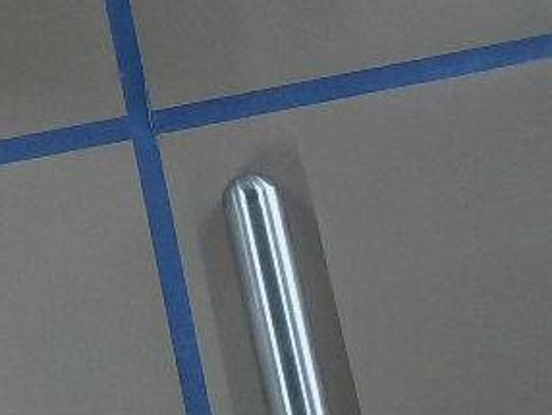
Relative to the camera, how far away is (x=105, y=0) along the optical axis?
0.36 m

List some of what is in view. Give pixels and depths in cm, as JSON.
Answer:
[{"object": "steel muddler", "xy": [298, 414], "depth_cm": 34.6}]

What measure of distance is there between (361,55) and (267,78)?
3.9cm

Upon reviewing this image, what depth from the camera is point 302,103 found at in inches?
14.30

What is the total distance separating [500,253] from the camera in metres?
0.36

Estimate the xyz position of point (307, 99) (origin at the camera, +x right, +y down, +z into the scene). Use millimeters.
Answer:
(13, -43, 363)

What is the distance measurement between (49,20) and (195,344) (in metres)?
0.14

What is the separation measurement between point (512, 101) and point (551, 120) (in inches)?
0.69

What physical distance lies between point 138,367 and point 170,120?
0.326 ft

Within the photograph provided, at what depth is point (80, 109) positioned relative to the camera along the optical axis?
0.36 metres

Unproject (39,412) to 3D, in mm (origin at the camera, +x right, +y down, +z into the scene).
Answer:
(-93, 81, 355)

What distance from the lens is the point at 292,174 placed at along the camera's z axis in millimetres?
362

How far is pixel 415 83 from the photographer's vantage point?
1.193 ft

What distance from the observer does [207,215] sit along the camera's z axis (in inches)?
14.20

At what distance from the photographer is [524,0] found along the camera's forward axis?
36.6 centimetres
